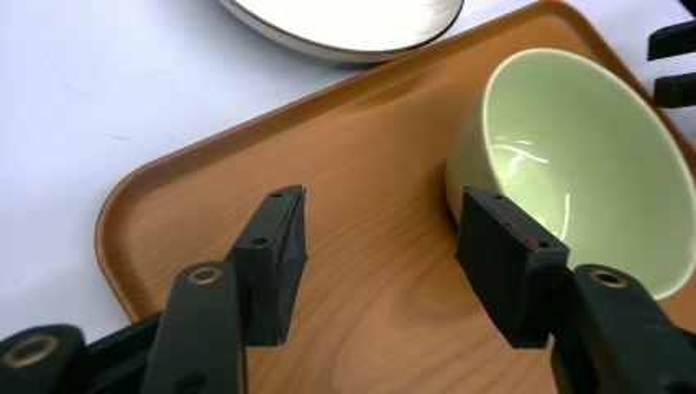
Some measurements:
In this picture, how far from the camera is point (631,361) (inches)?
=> about 2.0 inches
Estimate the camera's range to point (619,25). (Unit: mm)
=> about 343 millimeters
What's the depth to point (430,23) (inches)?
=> about 9.0 inches
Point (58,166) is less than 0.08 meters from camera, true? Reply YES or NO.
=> NO
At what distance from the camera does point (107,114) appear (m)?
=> about 0.165 meters
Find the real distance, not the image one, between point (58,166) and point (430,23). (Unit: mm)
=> about 217 millimeters
